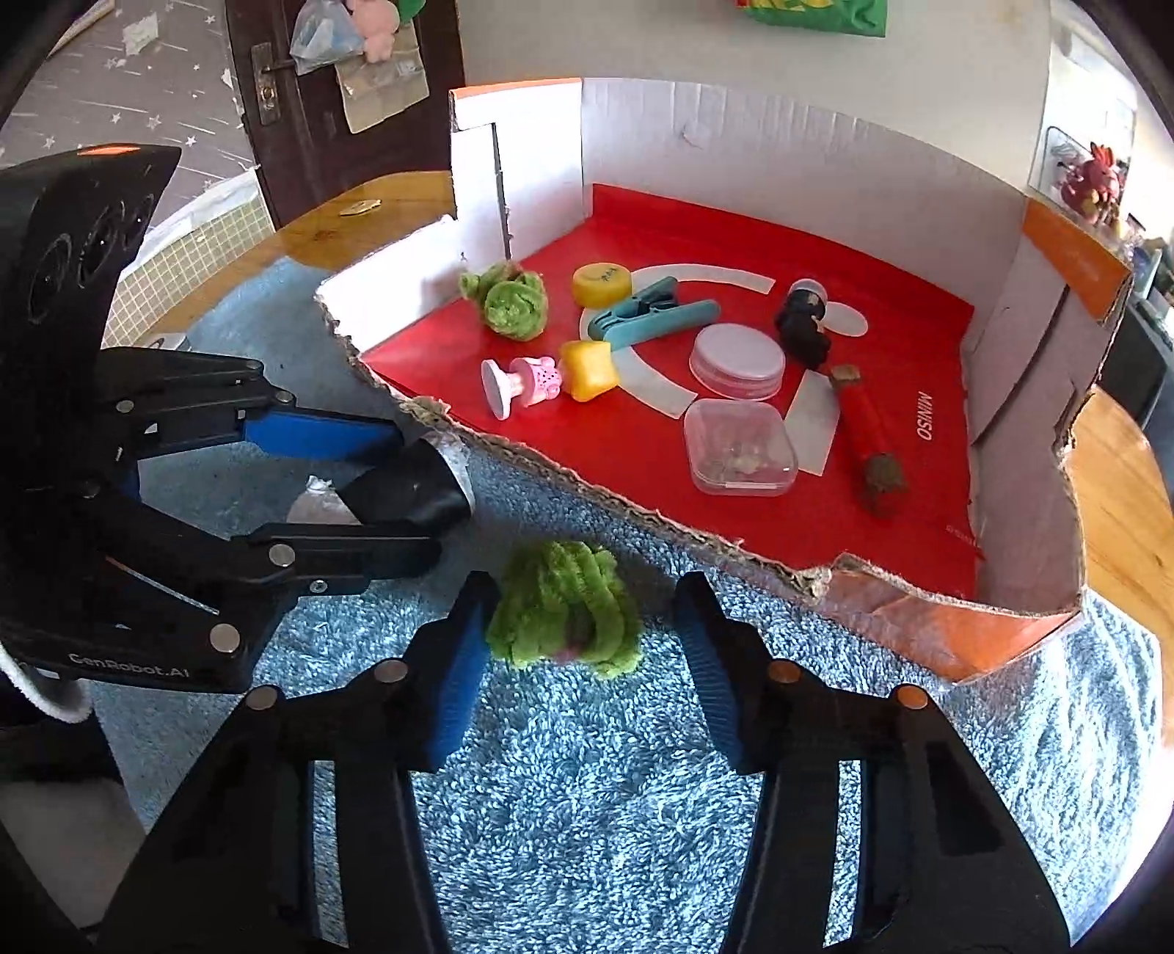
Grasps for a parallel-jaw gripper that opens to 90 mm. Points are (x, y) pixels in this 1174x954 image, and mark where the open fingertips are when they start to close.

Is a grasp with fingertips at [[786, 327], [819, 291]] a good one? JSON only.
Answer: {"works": false, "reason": "finger_hits_object"}

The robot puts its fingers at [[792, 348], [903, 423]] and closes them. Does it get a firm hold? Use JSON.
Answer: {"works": false, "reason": "finger_hits_object"}

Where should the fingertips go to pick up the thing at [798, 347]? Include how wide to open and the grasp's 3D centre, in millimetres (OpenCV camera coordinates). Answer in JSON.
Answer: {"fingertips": [[751, 313], [844, 339]], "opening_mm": 47, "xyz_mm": [101, -67, 189]}

